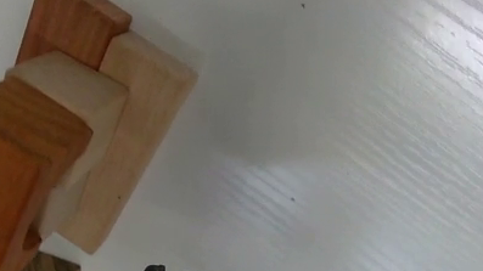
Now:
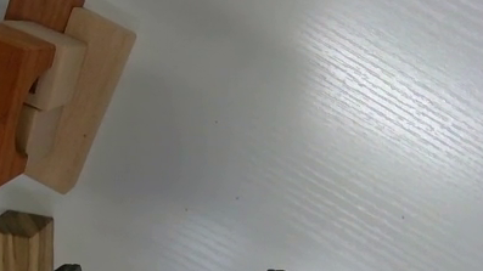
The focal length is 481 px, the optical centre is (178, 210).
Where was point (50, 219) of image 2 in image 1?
[77, 268]
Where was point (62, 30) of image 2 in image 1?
[96, 67]
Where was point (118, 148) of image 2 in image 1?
[162, 208]
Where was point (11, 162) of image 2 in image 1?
[16, 264]
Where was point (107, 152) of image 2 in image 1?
[148, 209]
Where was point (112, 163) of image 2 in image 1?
[153, 222]
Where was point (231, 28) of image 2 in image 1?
[334, 85]
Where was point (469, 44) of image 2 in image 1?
out of view
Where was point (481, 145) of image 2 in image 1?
out of view
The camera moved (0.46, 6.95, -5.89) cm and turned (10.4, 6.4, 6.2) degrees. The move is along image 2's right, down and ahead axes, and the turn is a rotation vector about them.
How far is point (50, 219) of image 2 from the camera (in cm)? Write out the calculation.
Same point in image 1: (77, 268)
Lens distortion: small
Corrected for the turn = (77, 268) rotated by (-10.4, -6.4, -6.2) degrees = (26, 377)
Parallax in y = 377 - 219 = 158 px
Pixels from centre = 377 - 210 = 167 px
Depth = (focal length × move down - pixels from centre × move ahead) / parallax = (481 × 6.95 - 167 × (-5.89)) / 158 = (3342.95 - (-983.63)) / 158 = 4326.58 / 158 = 27.4 cm
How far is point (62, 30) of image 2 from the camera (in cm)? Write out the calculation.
Same point in image 1: (96, 67)
Lens distortion: small
Corrected for the turn = (96, 67) rotated by (-10.4, -6.4, -6.2) degrees = (33, 168)
Parallax in y = 168 - 30 = 138 px
Pixels from centre = 168 - 210 = -42 px
Depth = (focal length × move down - pixels from centre × move ahead) / parallax = (481 × 6.95 - (-42) × (-5.89)) / 138 = (3342.95 - 247.38) / 138 = 3095.57 / 138 = 22.4 cm
